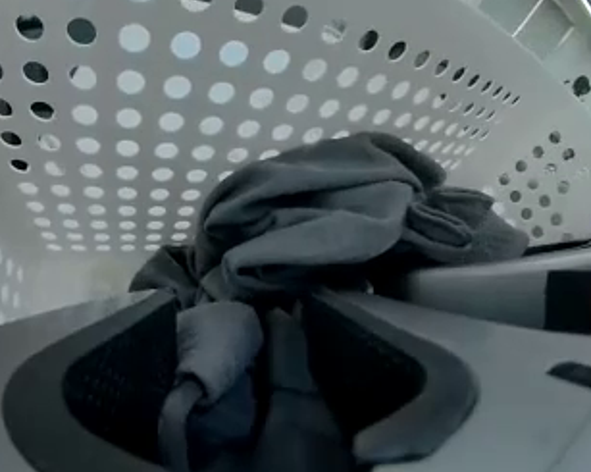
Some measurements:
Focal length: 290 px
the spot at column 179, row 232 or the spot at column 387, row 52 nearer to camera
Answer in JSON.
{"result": "spot at column 387, row 52"}
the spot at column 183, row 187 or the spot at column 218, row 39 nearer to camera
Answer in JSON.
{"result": "spot at column 218, row 39"}
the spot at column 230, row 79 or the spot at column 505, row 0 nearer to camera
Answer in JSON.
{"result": "spot at column 230, row 79"}
